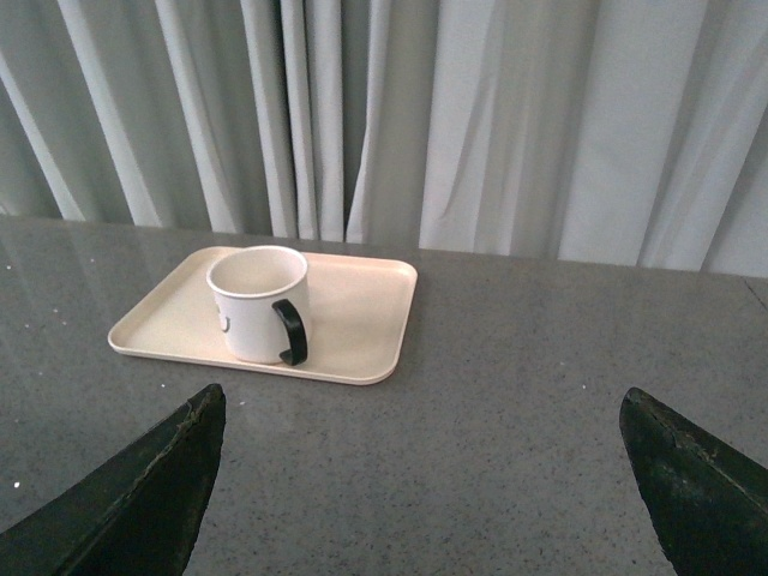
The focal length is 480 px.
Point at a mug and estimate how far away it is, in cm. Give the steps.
Pixel: (257, 282)
Edges: (255, 246), (262, 362)
Apparent span = sqrt((262 - 255)**2 + (362 - 246)**2) = 116 px
True span ~ 11.9 cm
Depth = focal length * true span / apparent span = 480 * 11.9 / 116 = 49.2 cm
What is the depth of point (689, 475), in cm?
7.9
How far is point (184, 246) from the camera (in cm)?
69.0
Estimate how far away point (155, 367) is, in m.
0.469
